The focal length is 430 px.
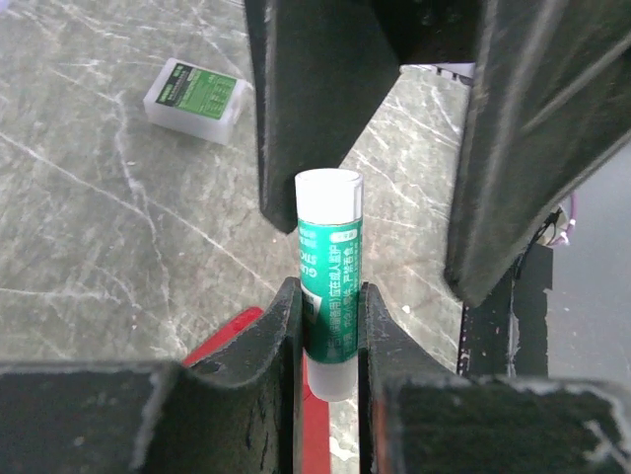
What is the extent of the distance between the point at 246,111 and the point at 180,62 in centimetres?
10.2

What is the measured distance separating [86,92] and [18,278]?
262 mm

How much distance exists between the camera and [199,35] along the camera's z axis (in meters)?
0.668

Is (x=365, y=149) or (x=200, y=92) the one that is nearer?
(x=200, y=92)

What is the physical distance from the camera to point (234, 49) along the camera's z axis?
2.180 feet

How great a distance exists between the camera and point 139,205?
1.732ft

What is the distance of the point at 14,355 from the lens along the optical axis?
1.441 feet

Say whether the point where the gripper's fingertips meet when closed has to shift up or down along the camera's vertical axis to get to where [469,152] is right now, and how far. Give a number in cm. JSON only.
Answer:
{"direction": "up", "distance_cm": 3.4}

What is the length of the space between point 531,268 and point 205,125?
0.477m

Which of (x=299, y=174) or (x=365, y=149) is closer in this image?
(x=299, y=174)

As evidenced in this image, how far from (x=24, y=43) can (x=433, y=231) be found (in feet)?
1.994

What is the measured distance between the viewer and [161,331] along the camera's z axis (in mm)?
468

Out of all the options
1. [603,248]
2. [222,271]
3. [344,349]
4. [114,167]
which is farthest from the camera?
[603,248]

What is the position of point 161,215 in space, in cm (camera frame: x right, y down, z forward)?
(-18.2, -2.5, 52.6)

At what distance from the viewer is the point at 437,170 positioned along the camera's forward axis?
0.621 metres

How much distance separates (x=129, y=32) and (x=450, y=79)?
0.509 m

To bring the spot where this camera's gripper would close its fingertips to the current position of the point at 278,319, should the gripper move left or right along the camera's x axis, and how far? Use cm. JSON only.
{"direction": "left", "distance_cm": 1.7}

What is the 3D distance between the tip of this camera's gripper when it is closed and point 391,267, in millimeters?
401

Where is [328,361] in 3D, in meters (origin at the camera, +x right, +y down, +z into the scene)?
(0.003, 0.025, 0.087)

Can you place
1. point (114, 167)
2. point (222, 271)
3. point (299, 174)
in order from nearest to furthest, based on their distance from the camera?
point (299, 174) < point (222, 271) < point (114, 167)

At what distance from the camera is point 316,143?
0.440ft

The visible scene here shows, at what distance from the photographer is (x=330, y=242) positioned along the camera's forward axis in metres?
0.120

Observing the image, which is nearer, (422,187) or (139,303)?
(139,303)

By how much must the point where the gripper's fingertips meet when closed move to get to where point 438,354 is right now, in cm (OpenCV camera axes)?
(13.9, 12.2, 34.8)

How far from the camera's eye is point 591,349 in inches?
20.65

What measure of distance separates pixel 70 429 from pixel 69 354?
482 mm

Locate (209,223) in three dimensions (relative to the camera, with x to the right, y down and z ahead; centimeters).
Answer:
(-12.7, -1.6, 53.1)
